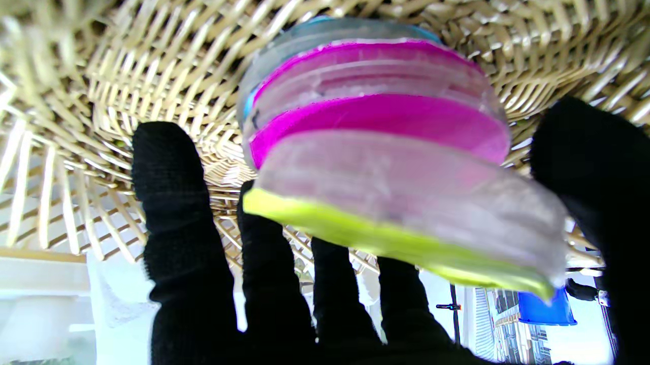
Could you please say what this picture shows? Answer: It shows black, fabric-covered fingers close to clear round items with magenta and yellow-green parts, in front of a woven wicker surface.
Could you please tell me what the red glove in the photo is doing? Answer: The glove-like fingers in the photo are black rather than red, and they are next to some clear, brightly coloured round items.
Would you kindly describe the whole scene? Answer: Black fingers reach up from the bottom of the view towards a few clear round items with magenta, yellow-green and blue colouring. Behind them is a pale tan wicker weave, and a bright, white background with a blue object is visible towards the lower right.
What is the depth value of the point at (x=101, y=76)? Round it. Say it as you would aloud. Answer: Four inches
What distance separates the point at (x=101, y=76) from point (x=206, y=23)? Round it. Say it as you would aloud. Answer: Two inches
